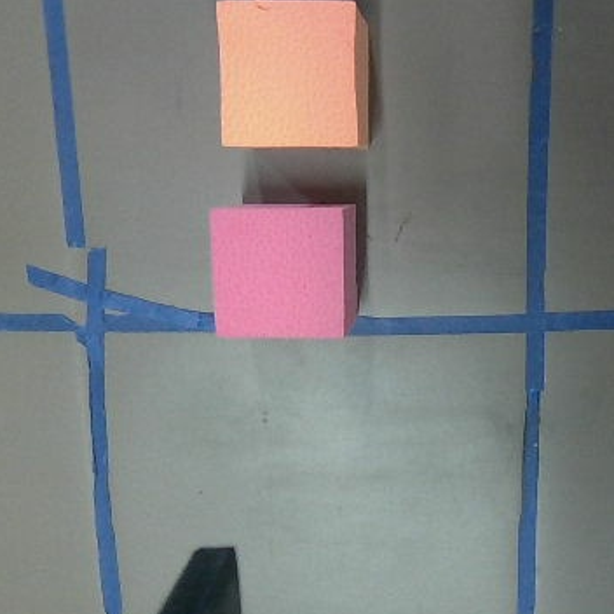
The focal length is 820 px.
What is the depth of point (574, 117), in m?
0.41
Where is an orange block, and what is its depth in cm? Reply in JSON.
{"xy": [293, 56], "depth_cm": 34.5}
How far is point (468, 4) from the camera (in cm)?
39.6
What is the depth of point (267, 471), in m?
0.46
